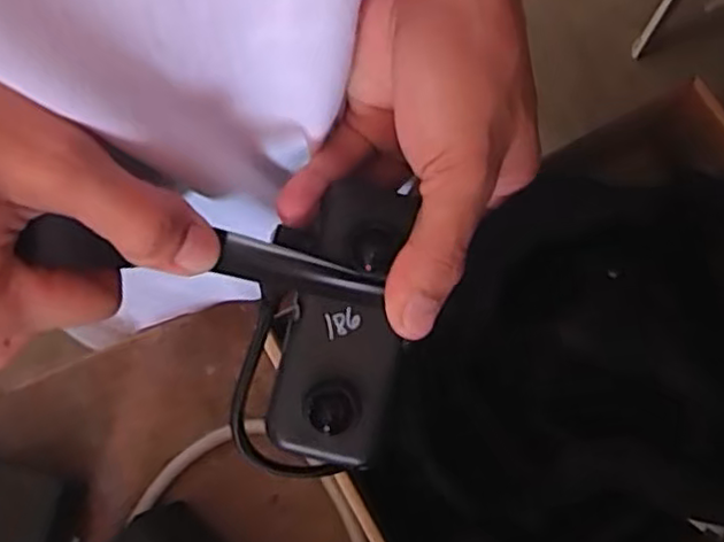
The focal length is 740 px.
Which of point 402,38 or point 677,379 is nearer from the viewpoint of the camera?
point 402,38

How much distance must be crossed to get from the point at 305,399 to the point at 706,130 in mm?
265

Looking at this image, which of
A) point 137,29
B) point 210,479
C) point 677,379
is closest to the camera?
point 137,29

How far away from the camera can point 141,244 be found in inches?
9.44

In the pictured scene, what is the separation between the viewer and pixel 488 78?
0.797ft

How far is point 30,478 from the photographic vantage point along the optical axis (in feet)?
1.275

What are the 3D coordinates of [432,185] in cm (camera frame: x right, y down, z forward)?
(2.5, -3.0, 25.4)

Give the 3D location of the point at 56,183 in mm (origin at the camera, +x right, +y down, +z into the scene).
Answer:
(-86, -26, 221)

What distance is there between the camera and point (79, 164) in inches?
8.75

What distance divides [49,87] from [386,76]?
0.119 m

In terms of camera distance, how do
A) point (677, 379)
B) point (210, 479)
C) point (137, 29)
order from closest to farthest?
point (137, 29)
point (677, 379)
point (210, 479)

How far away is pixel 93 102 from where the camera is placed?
0.221m

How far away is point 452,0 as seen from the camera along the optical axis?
0.789 ft

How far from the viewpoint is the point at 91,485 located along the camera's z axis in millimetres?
422

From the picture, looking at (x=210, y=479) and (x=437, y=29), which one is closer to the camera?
(x=437, y=29)

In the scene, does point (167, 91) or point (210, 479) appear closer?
point (167, 91)

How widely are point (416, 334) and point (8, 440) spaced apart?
279 mm

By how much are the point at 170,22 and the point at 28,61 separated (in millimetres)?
45

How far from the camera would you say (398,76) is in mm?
253

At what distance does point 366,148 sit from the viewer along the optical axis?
29.9 cm

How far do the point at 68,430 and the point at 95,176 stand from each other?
0.828 feet

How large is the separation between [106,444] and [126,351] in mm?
51

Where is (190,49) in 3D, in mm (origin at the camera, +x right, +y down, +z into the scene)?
(-54, -72, 242)
